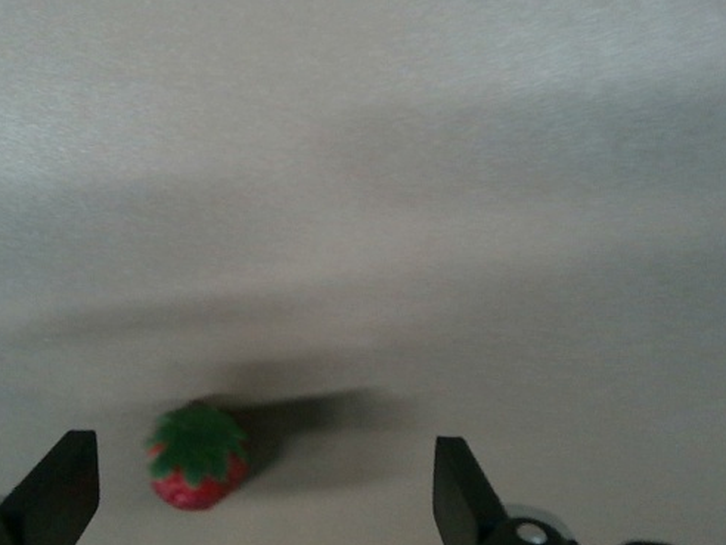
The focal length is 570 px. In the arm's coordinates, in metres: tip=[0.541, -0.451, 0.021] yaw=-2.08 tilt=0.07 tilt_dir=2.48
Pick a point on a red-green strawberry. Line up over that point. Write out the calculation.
Red-green strawberry: at (195, 445)
Going straight down, the gripper lands at: (272, 426)
Error right in the image ≈ -0.022 m
Error up in the image ≈ 0.001 m
Image right, in the arm's axes = (cos(yaw), sin(yaw)) = (cos(-2.08), sin(-2.08)) = (-0.487, -0.873)
Image up, in the arm's axes = (-sin(yaw), cos(yaw)) = (0.873, -0.487)
Move = error right * image right + error up * image up = -0.022 * (-0.487, -0.873) + 0.001 * (0.873, -0.487) = (0.012, 0.019) m
Goal = tip + move = (0.541, -0.451) + (0.012, 0.019) = (0.553, -0.432) m
Length of the move = sqrt(0.012^2 + 0.019^2) = 0.022 m
Already lined up (within 0.02 m)? 0.022 >= 0.02, so no
